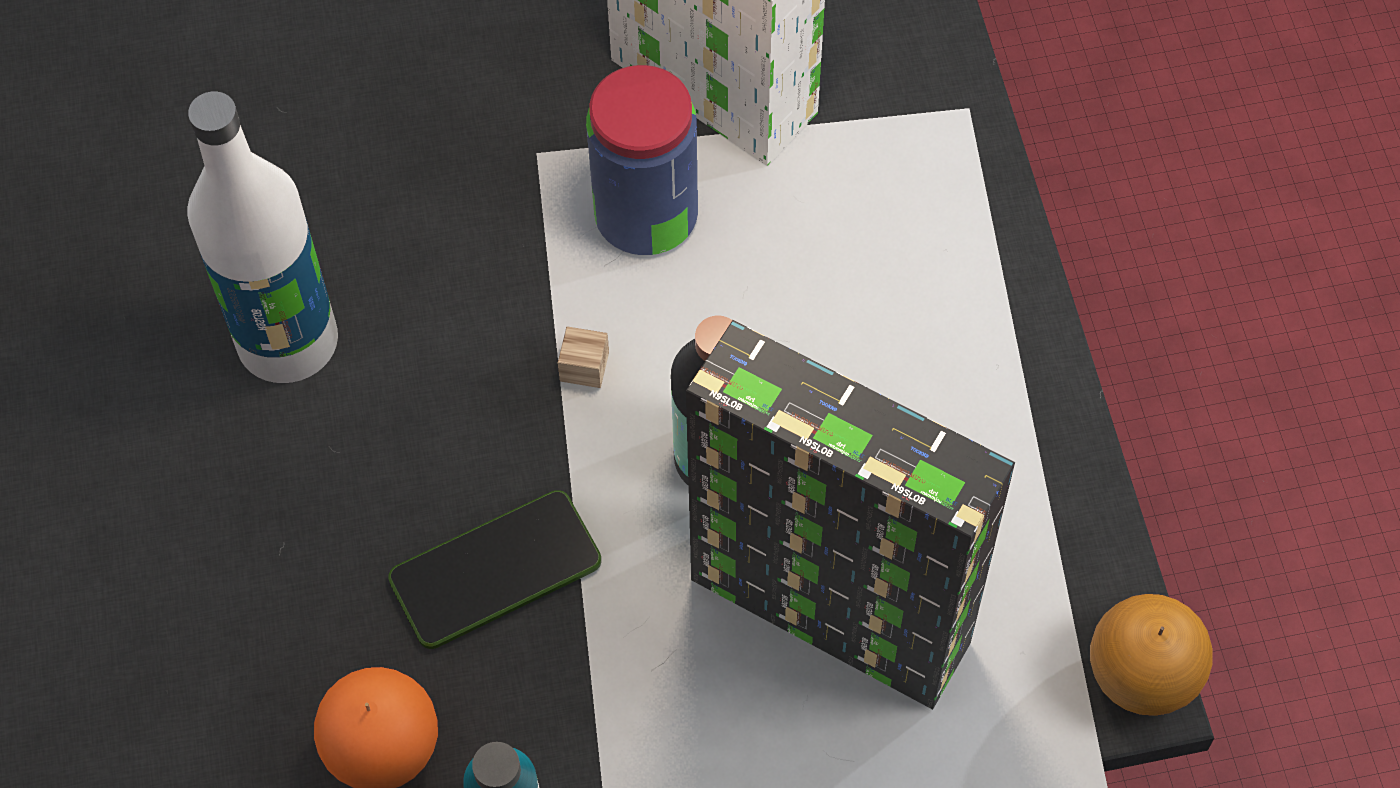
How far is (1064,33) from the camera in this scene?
2905 mm

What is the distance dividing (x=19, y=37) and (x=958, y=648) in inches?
35.58

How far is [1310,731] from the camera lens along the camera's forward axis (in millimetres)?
2500

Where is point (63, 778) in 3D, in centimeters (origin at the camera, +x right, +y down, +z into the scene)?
(-43.4, 26.2, 165.8)

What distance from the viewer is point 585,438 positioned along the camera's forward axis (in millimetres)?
1773

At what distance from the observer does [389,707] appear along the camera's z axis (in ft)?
5.253

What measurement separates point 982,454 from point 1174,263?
54.38 inches

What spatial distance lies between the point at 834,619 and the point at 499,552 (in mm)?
252

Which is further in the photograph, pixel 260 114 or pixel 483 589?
pixel 260 114

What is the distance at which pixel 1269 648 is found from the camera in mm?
2543

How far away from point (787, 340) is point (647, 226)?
0.134m

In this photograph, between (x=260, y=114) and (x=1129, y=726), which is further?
(x=260, y=114)

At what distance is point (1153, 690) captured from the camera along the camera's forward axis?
5.308 ft

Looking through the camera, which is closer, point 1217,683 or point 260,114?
point 260,114

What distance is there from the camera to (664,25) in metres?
1.824

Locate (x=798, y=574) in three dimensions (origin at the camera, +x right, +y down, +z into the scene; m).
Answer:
(0.065, 0.119, 1.604)

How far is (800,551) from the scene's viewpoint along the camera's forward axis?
1.570m
